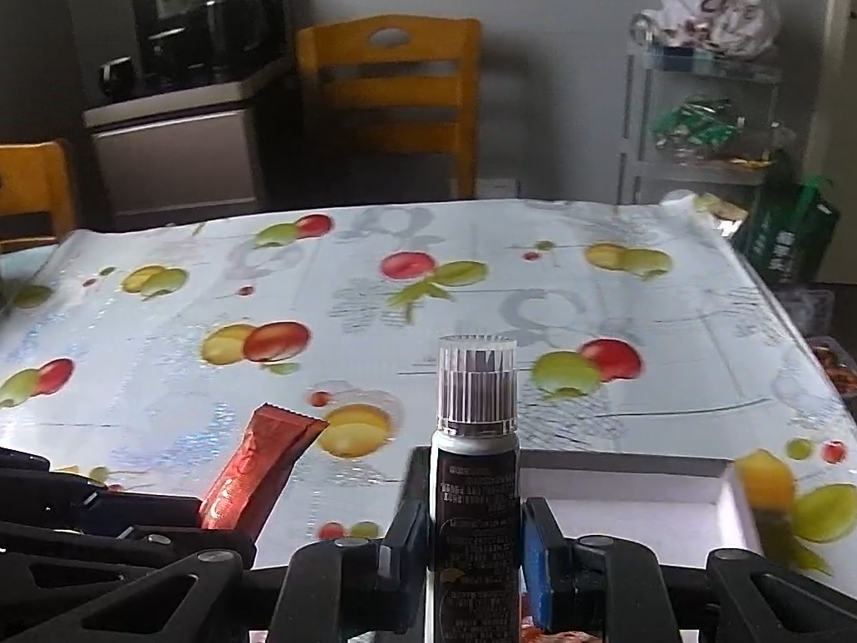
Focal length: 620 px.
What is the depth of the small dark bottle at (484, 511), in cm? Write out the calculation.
Real span ≈ 1.9 cm
Opposite edges: (429, 511), (519, 511)
Span in the image = 519 - 429 = 90 px
Depth = focal length * real span / span in the image = 620 * 1.9 / 90 = 13.1 cm
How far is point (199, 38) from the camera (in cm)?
117.0
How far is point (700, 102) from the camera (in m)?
1.337
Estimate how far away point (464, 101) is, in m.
1.329
